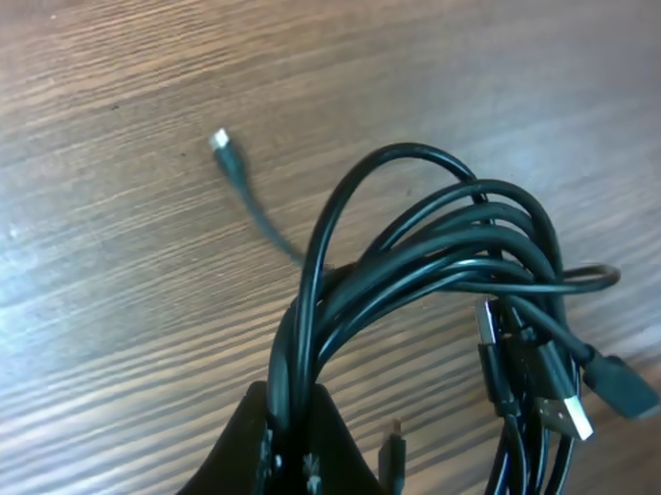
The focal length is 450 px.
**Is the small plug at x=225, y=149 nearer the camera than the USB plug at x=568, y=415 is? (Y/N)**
N

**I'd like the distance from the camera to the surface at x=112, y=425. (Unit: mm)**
Approx. 213 mm

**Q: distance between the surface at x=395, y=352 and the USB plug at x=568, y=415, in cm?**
Approx. 12.8 cm

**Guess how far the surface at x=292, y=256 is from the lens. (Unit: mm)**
Approx. 238 mm

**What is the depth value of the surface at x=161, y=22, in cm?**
Approx. 22.4 cm

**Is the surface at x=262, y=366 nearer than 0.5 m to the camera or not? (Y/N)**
Y

